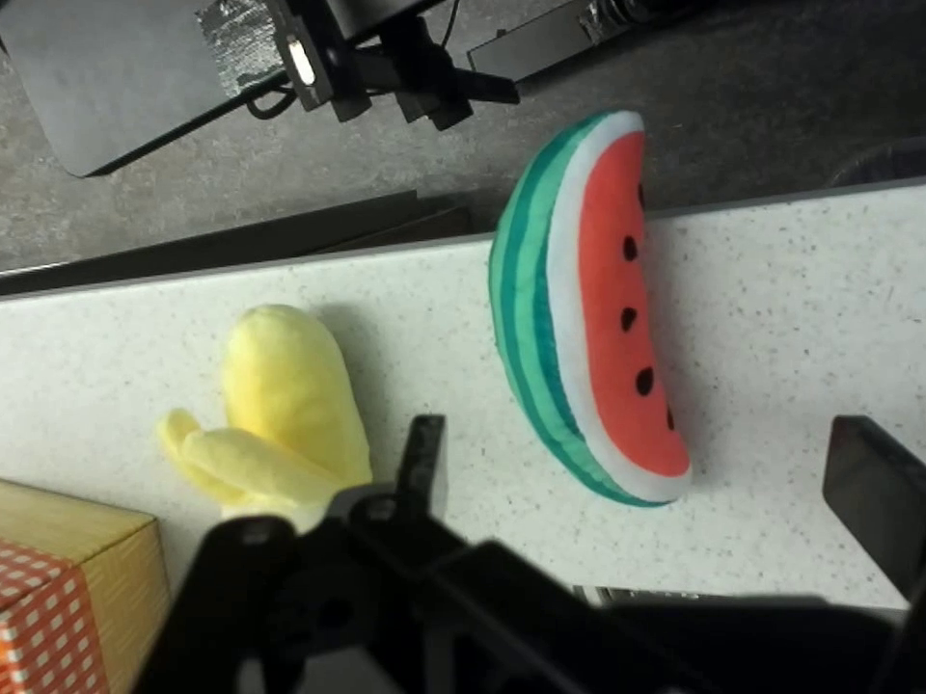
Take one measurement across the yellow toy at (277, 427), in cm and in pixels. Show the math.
Real span: about 7.4 cm
Edges: (210, 498), (343, 358)
Span in pixels = sqrt((343 - 210)^2 + (498 - 358)^2) = 193 px
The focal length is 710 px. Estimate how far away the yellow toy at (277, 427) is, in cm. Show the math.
Distance = focal length * real span / span in pixels = 710 * 7.4 / 193 = 27.2 cm
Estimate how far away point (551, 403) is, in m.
0.220
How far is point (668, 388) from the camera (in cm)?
25.9
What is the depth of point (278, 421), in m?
0.268
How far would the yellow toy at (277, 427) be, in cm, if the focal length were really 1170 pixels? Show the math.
Distance = focal length * real span / span in pixels = 1170 * 7.4 / 193 = 44.9 cm
